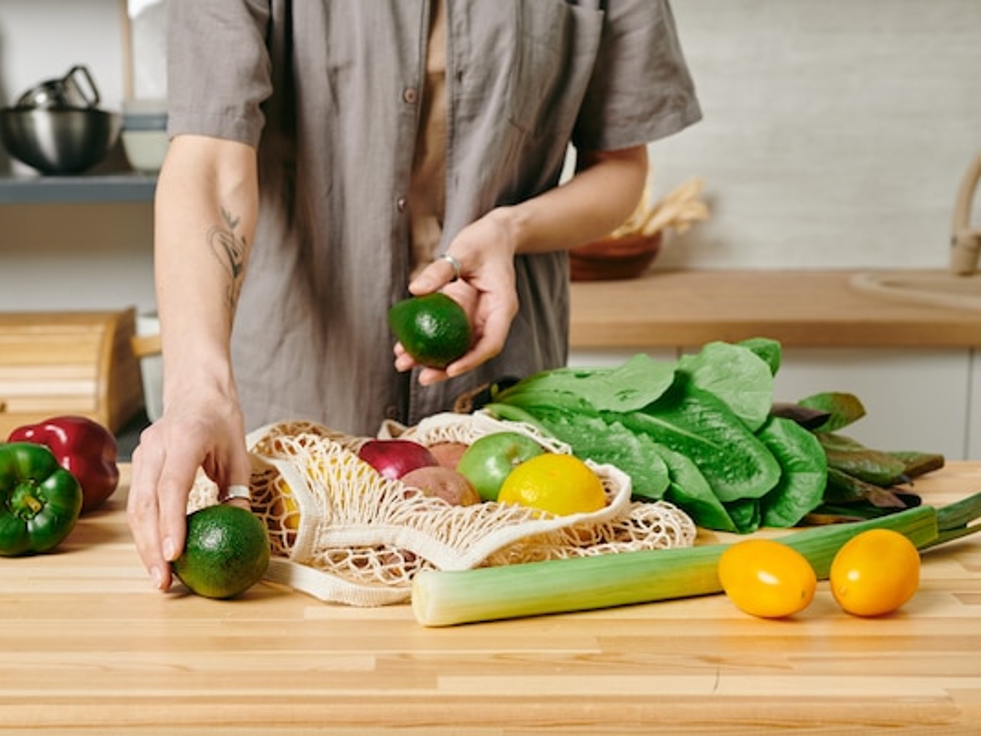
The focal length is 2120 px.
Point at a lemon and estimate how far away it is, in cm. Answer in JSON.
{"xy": [555, 486], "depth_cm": 146.3}
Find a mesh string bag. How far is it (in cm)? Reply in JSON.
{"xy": [412, 526], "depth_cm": 143.1}
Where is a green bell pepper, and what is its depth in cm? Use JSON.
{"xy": [21, 500], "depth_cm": 149.4}
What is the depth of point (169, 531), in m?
1.382
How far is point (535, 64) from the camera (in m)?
1.842
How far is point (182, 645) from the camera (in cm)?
132.9
